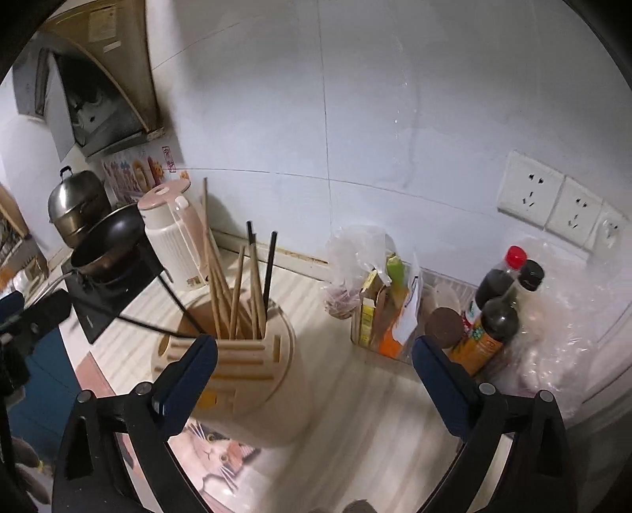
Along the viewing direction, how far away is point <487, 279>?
28.2 centimetres
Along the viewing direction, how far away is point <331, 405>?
32.9 centimetres
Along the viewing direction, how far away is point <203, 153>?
45.6 centimetres
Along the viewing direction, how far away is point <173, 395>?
6.7 centimetres
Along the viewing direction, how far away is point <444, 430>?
27.1 centimetres
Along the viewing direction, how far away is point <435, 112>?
22.8 centimetres
